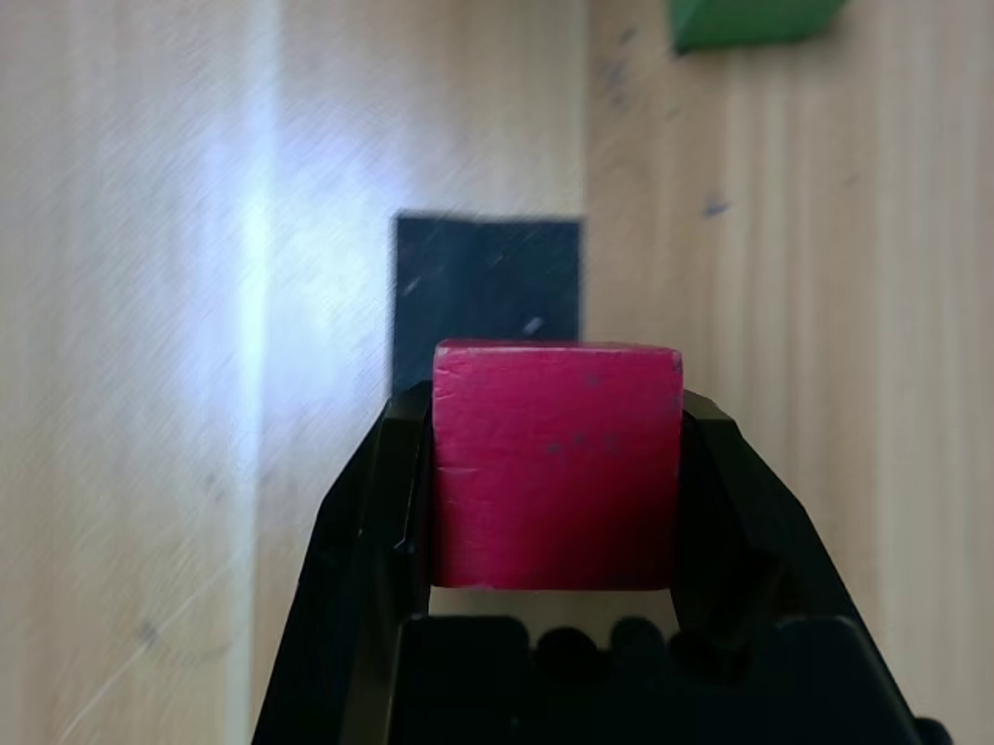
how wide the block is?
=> Around 0.039 m
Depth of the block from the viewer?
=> Around 0.098 m
